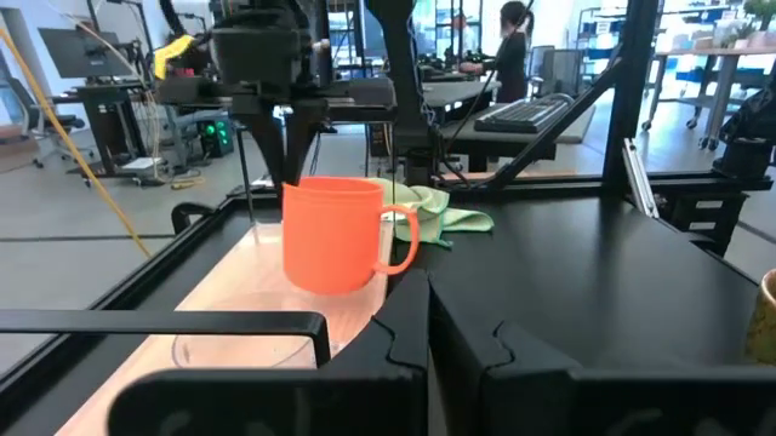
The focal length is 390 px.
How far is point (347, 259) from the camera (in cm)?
31.8
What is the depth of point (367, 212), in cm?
31.3
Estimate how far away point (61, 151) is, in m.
4.350
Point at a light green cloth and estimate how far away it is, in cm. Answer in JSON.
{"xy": [440, 218], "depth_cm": 60.9}
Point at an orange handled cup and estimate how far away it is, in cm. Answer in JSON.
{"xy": [332, 206], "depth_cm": 29.9}
